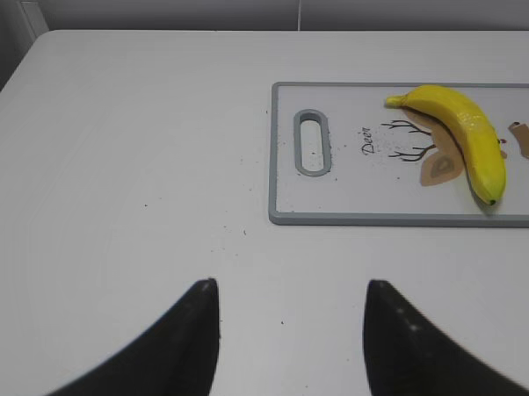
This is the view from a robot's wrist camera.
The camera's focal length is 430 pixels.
Prompt: If the banana slid straight away from the gripper, which way would it move across this image, right or left?
Response: right

Prompt: If the camera panned left, would the banana's distance from the centre of the view grow?
Response: yes

Prompt: Compared with the right side of the image, does the left side show more or less of the board located at (385, 167)?
Response: less

